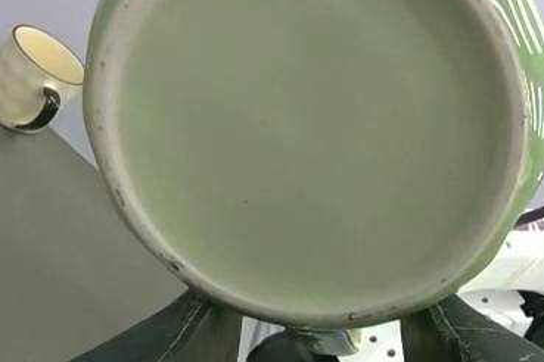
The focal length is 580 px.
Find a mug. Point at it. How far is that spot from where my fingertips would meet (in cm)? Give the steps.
Where the fingertips would meet: pixel (317, 273), depth ≈ 14.9 cm
Mug: pixel (33, 74), depth ≈ 58.9 cm
Forward = object depth - fingertip depth = 58.9 - 14.9 = 44.0 cm
Right of the fingertips ≈ -29.0 cm
Down from the fingertips ≈ -14.8 cm
Distance = sqrt(forward^2 + right^2 + down^2) = sqrt(44.0^2 + (-29.0)^2 + (-14.8)^2) = 54.7 cm
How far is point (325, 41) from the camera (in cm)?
9.6
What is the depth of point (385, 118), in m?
0.100
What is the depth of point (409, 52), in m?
0.095
